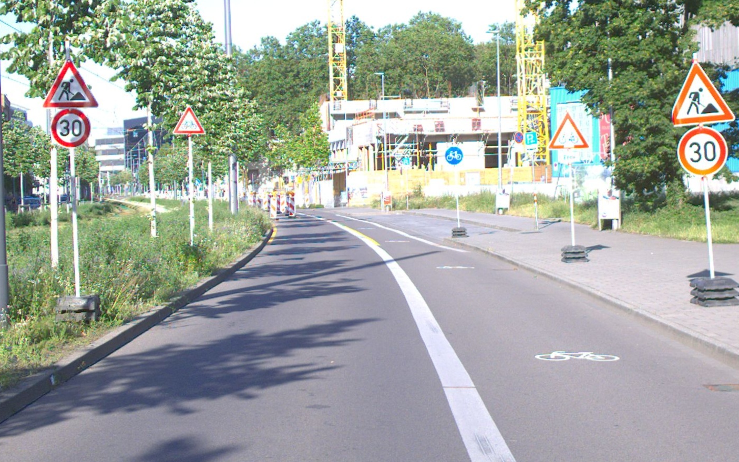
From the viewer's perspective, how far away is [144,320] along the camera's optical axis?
65.5 feet

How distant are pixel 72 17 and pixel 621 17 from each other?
3192 cm

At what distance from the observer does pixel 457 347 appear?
1786cm

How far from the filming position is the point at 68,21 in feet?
75.6

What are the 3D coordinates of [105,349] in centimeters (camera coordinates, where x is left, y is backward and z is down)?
(238, -1624, 106)

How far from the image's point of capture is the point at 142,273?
77.4 ft

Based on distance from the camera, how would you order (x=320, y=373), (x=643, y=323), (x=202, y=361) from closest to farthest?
1. (x=320, y=373)
2. (x=202, y=361)
3. (x=643, y=323)

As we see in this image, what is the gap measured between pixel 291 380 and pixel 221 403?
1.70 meters

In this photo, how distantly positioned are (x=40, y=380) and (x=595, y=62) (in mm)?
42358

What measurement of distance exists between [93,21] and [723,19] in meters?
26.7

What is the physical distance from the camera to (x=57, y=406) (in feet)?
42.4

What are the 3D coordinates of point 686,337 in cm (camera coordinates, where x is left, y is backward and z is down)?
(-331, -1886, 111)

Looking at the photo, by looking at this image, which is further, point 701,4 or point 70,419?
point 701,4

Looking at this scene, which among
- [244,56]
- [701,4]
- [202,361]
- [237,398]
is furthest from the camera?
[701,4]

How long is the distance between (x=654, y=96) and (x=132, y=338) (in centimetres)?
3585

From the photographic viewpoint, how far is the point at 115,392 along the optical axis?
45.4 feet

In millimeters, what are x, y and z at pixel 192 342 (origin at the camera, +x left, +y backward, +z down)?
(1789, -18239, 1121)

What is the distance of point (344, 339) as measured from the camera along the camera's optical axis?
19.0 metres

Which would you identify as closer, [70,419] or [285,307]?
[70,419]

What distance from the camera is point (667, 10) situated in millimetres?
52737

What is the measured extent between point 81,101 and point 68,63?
4579 millimetres

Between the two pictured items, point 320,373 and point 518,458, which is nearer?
point 518,458

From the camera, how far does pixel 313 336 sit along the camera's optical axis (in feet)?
63.1
